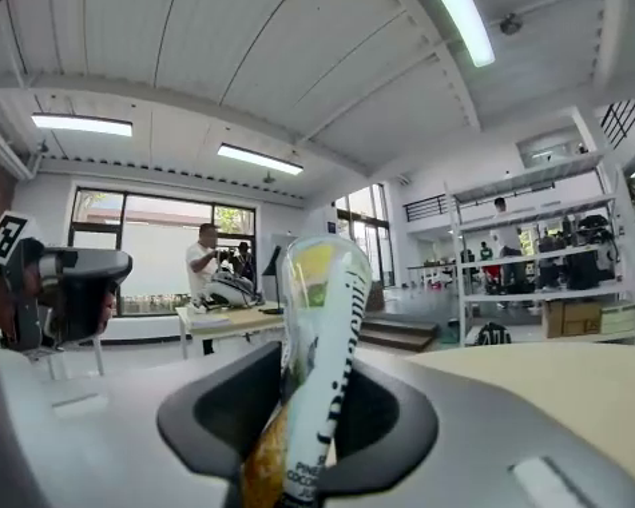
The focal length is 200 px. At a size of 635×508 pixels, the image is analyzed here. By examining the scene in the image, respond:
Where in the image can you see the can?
[324, 312]

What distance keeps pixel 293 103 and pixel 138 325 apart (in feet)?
12.588

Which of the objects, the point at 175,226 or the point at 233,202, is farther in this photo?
the point at 233,202

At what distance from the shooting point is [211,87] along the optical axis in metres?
1.470

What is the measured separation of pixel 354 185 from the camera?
368.1 centimetres

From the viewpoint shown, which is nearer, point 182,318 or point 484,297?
point 182,318

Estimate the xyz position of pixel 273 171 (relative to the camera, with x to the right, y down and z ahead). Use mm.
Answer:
(-773, -1459, 3345)

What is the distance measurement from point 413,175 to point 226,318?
7304 millimetres

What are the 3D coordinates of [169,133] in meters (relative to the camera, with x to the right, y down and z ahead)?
(-1.881, -1.540, 1.939)

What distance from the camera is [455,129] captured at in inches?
89.47

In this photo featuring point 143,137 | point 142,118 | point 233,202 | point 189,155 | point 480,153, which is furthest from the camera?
point 480,153

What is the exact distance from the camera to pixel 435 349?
2.185 m

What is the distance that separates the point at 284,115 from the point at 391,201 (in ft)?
16.306

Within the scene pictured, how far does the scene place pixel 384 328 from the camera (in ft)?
9.582

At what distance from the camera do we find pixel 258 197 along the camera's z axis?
3.981 m

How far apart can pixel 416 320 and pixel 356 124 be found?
2959mm

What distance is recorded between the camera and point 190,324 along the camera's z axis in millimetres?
1011

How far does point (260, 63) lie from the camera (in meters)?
1.316
